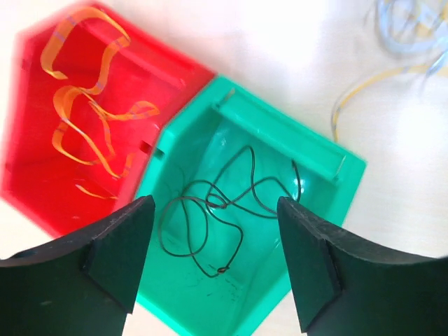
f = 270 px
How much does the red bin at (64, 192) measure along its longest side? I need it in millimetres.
179 millimetres
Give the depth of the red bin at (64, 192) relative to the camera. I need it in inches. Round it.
10 inches
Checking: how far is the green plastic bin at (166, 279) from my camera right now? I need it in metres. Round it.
0.23 metres
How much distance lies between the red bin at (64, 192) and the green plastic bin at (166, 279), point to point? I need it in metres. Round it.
0.13 metres
